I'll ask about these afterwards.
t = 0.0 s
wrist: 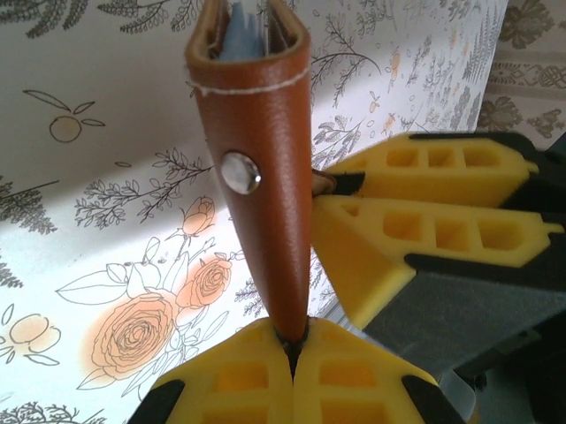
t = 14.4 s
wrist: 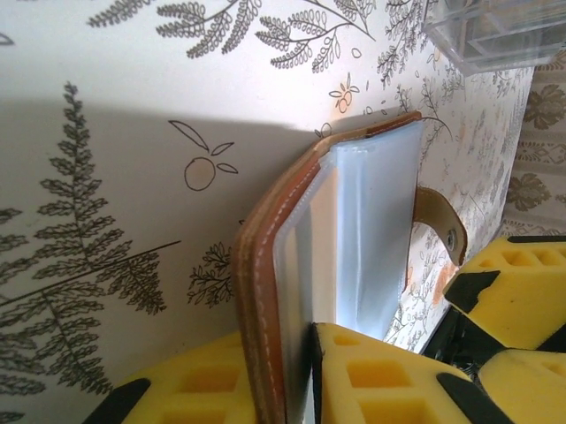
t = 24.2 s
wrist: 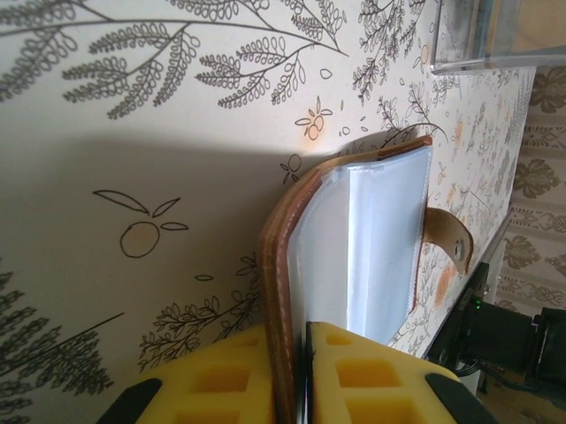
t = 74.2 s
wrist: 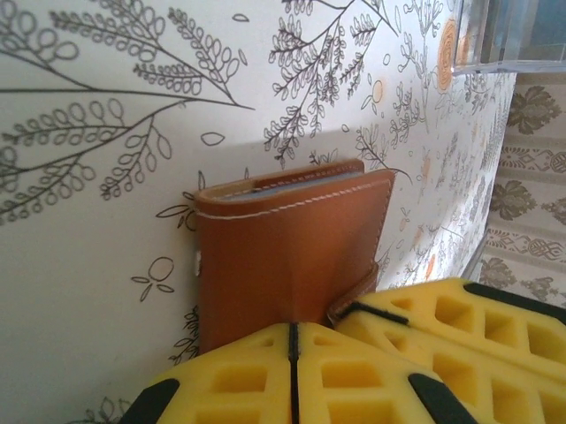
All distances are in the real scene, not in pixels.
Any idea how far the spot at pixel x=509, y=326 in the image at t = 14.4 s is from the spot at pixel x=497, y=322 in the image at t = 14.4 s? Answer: 0.6 centimeters
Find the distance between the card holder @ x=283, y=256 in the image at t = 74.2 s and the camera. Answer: 8.3 centimeters
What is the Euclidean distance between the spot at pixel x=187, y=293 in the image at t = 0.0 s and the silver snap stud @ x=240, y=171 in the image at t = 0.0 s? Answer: 13.2 centimeters
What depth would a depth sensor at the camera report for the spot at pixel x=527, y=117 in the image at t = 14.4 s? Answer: 55.9 centimeters
